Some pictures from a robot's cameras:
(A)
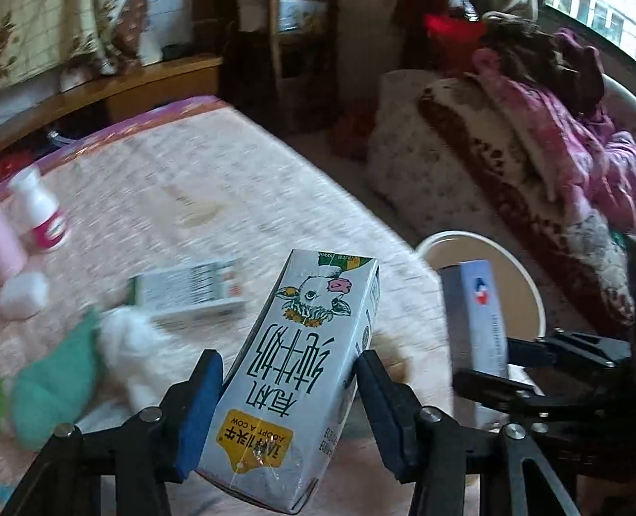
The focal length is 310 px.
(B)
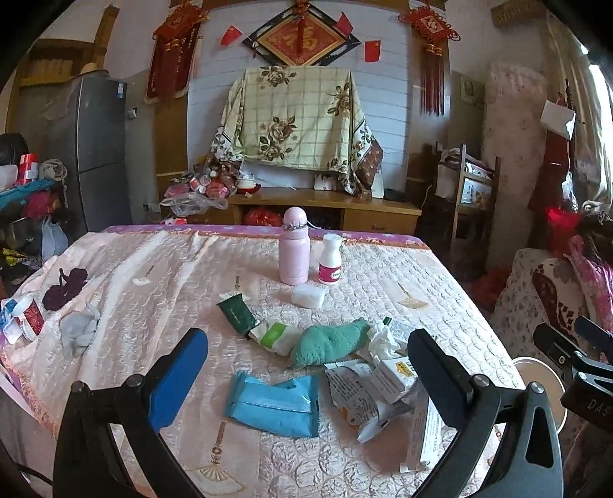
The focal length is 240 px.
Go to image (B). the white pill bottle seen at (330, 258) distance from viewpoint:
51.0 cm
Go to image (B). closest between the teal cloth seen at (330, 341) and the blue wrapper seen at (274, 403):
The blue wrapper
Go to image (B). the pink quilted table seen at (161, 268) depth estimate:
56.1 cm
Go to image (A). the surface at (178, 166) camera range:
40.6 cm
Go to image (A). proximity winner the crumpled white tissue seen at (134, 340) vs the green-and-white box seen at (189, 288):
The crumpled white tissue
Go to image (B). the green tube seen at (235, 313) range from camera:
38.2 cm
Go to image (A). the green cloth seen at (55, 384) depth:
14.7 cm
